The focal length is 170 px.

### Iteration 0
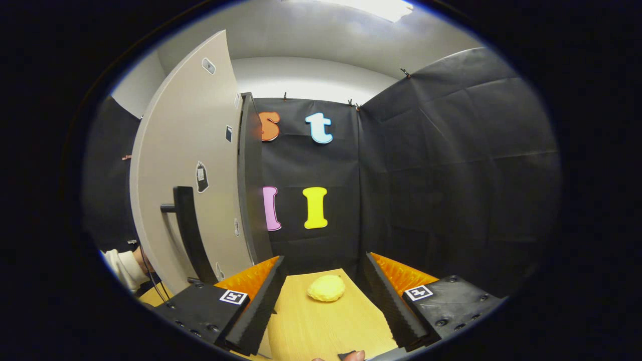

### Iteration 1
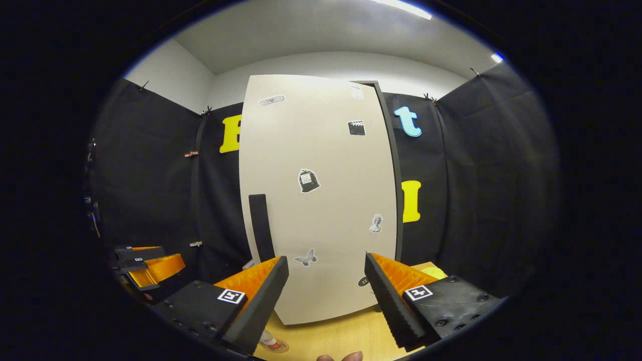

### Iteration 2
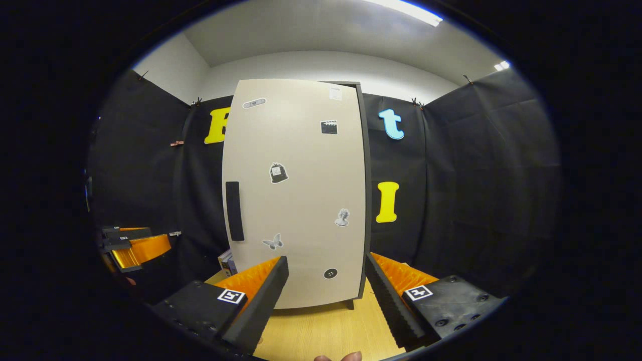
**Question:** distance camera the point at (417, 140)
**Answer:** Approximately 98.0 centimetres.

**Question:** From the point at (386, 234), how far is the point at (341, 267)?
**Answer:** About 72.9 centimetres.

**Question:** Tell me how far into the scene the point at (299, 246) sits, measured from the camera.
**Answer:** It's 32.9 centimetres away.

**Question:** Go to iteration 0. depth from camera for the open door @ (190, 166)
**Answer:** About 16.1 centimetres from the camera.

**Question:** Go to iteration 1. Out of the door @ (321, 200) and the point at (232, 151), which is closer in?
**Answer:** Going with the door @ (321, 200).

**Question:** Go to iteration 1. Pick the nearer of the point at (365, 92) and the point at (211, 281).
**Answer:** The point at (365, 92), I think.

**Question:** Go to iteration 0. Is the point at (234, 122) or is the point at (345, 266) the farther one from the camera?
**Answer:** My answer is the point at (345, 266).

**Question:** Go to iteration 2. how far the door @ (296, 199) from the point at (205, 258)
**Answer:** It comes to 98.6 centimetres.

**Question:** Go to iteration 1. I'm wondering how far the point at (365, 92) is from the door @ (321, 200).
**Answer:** That's roughly 35.1 centimetres.

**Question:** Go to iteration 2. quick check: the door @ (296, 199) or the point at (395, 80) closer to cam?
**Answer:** The door @ (296, 199) is closer.

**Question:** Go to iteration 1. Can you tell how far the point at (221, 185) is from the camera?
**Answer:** About 84.3 centimetres from the camera.

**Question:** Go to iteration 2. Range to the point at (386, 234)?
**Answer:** It's roughly 96.3 centimetres from the lens.

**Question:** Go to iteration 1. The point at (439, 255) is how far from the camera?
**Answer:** Maybe 86.5 centimetres.

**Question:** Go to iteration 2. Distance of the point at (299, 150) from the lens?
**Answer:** It's roughly 33.3 centimetres from the lens.

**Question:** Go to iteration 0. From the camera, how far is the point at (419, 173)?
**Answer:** It's 64.2 centimetres away.

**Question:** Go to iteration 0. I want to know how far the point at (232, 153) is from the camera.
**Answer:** Looks like 33.9 centimetres.

